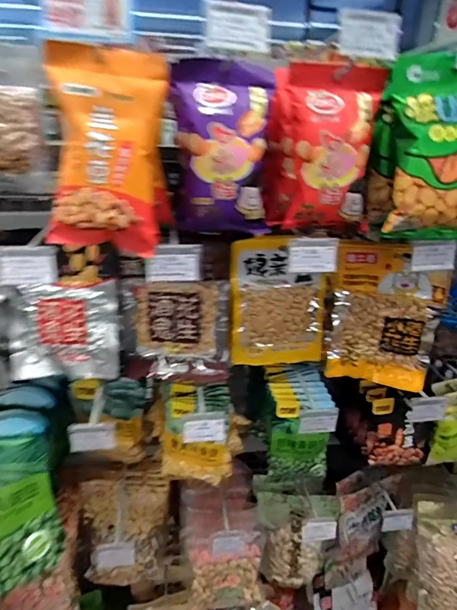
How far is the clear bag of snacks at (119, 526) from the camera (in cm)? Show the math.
Endpoints: (124, 468), (124, 586)
Physical size ≈ 25.0 cm
Size in pixels = 586 - 468 = 118 px
Focal length ≈ 420 px
Depth = focal length × physical size / size in pixels = 420 × 25.0 / 118 = 89.0 cm
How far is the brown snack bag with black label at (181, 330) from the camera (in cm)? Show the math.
Endpoints: (121, 330), (229, 330)
Physical size ≈ 17.2 cm
Size in pixels = 229 - 121 = 108 px
Depth = focal length × physical size / size in pixels = 420 × 17.2 / 108 = 66.9 cm
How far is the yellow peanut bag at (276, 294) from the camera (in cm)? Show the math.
Endpoints: (278, 235), (278, 364)
Physical size ≈ 20.9 cm
Size in pixels = 364 - 235 = 129 px
Depth = focal length × physical size / size in pixels = 420 × 20.9 / 129 = 68.0 cm
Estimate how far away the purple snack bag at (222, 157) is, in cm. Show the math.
Endpoints: (223, 59), (216, 233)
Physical size ≈ 21.5 cm
Size in pixels = √((223 - 216)² + (233 - 59)²) = 174 px
Depth = focal length × physical size / size in pixels = 420 × 21.5 / 174 = 51.9 cm
